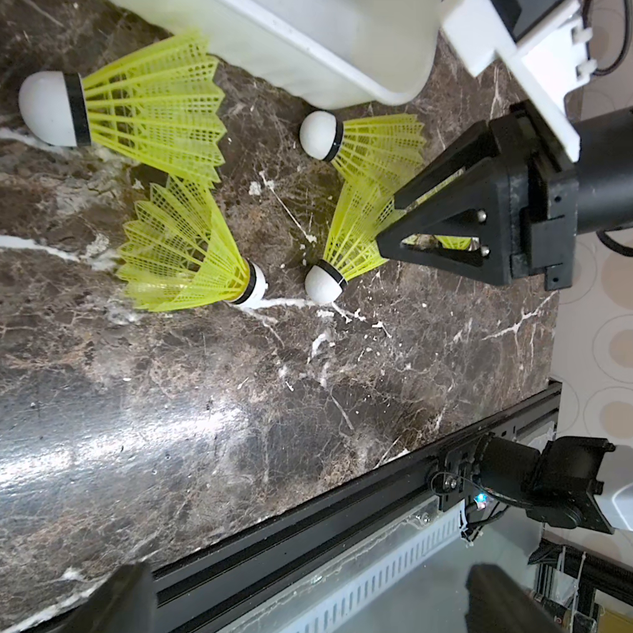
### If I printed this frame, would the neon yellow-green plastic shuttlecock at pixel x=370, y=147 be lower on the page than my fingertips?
No.

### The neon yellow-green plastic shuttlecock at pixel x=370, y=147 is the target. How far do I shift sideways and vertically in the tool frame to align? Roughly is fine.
The sideways and vertical offset from the gripper's axis to the neon yellow-green plastic shuttlecock at pixel x=370, y=147 is 0.04 metres right and 0.07 metres up.

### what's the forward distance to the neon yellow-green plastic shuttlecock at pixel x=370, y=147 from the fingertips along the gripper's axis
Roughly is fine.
Looks like 0.24 metres.

